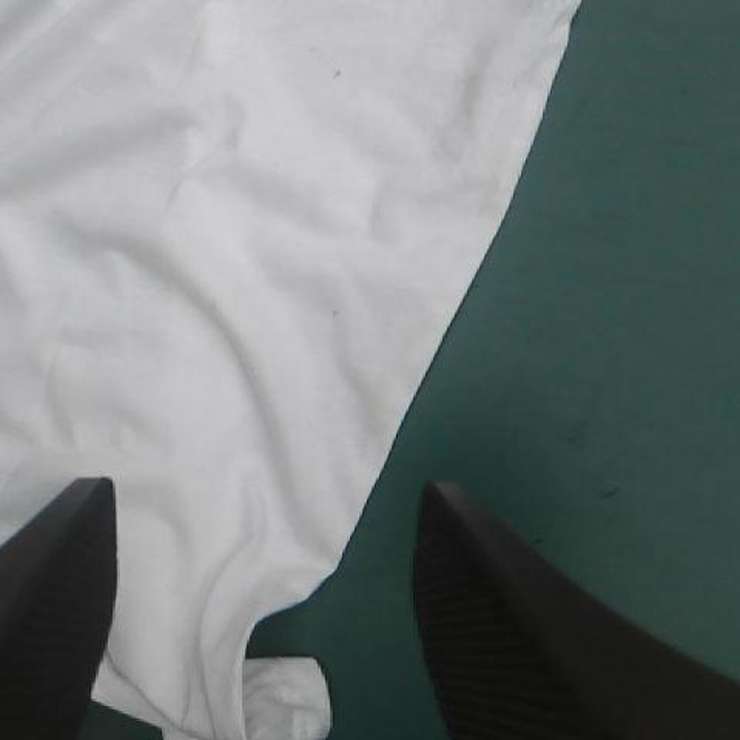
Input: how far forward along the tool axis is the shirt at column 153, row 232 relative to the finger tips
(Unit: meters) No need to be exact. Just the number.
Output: 0.23
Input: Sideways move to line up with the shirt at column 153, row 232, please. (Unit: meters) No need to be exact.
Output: 0.05 to the left
